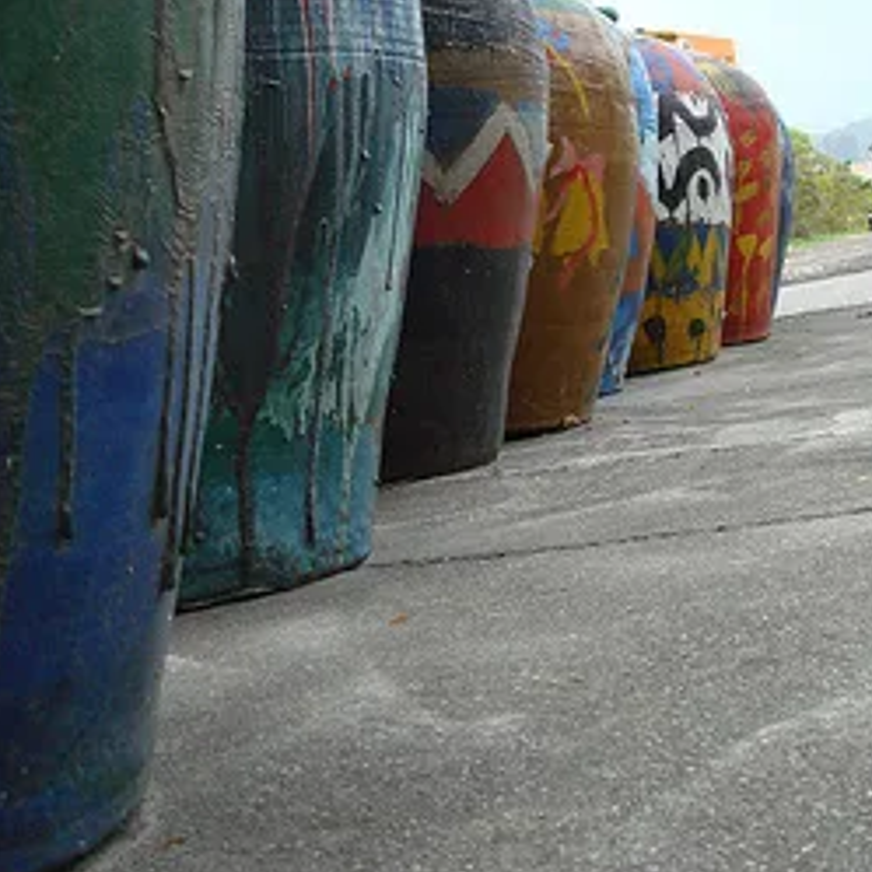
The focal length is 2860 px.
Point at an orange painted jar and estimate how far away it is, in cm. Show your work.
Position in the image: (576, 215)
Edge pixels: (562, 425), (590, 5)
Span in pixels = sqrt((590 - 562)^2 + (425 - 5)^2) = 421 px
Actual span ≈ 65.6 cm
Depth = focal length * actual span / span in pixels = 2860 * 65.6 / 421 = 445.6 cm
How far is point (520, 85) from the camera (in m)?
3.969
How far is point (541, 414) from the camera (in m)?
4.411
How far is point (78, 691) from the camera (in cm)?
256.5
